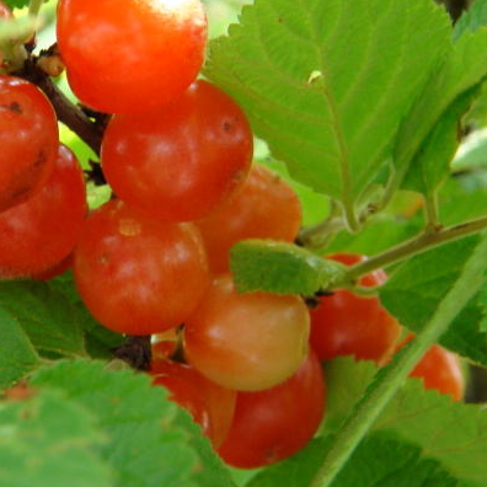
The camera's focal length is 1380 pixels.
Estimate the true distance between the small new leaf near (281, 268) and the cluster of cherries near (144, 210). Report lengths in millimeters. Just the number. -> 14
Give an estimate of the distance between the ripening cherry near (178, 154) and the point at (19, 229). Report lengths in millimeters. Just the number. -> 15
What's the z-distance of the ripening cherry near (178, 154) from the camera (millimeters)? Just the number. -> 118
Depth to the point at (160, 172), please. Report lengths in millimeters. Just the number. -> 118
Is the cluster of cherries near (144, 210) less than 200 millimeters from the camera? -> yes
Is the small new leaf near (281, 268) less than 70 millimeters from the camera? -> no
